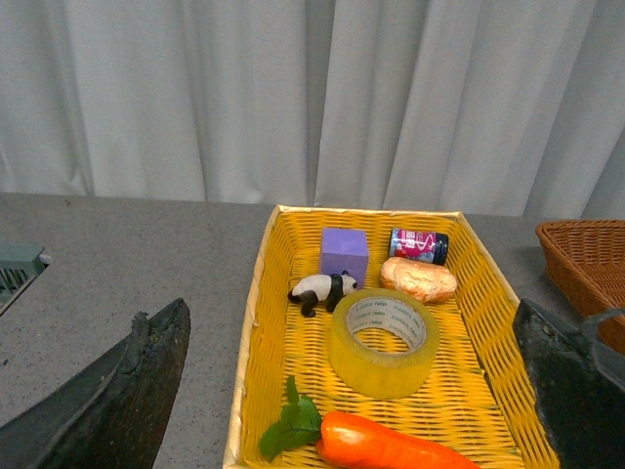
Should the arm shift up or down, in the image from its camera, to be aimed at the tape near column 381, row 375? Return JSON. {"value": "down"}
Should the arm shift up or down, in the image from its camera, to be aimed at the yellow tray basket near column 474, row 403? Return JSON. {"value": "down"}
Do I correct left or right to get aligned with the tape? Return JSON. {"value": "right"}
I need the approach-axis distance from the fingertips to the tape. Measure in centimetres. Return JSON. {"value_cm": 17.7}
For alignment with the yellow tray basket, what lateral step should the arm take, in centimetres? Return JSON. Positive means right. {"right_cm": 15.4}
